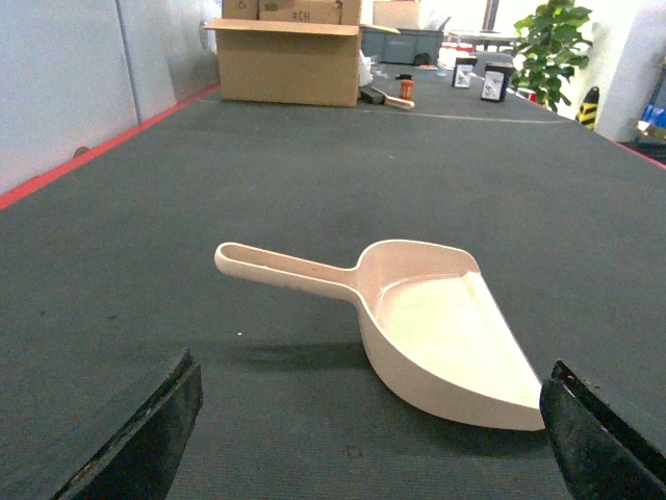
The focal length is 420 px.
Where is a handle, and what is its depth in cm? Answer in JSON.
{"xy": [241, 260], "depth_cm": 35.8}
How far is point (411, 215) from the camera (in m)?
0.695
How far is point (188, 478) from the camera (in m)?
0.282
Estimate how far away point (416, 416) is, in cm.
33.1
